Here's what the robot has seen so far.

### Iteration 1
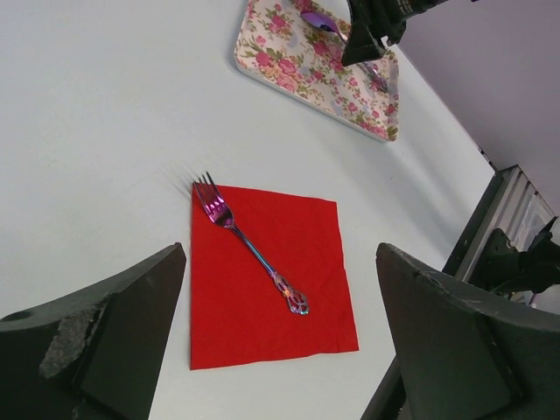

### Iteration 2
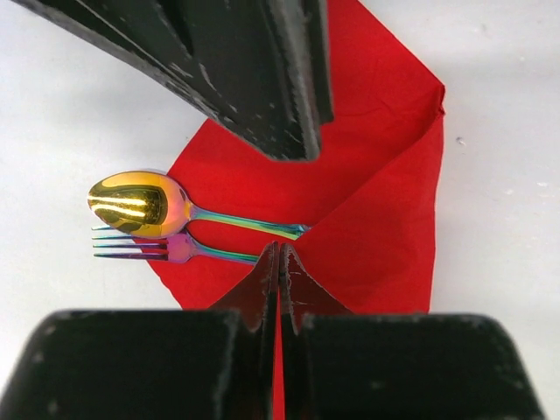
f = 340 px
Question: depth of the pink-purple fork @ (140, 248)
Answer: 23.8cm.

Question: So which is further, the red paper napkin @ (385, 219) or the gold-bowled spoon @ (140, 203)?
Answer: The gold-bowled spoon.

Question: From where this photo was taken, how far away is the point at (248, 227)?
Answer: 19.6cm.

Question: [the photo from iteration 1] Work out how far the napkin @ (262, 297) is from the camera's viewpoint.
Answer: 39.0cm.

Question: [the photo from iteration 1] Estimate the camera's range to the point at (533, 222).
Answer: 70.8cm.

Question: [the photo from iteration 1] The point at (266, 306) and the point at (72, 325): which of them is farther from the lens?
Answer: The point at (266, 306).

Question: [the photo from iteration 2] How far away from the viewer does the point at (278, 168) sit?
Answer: 18.2cm.

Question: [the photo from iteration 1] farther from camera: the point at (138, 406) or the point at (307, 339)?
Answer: The point at (307, 339).

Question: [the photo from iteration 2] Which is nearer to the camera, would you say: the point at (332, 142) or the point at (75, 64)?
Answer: The point at (332, 142).

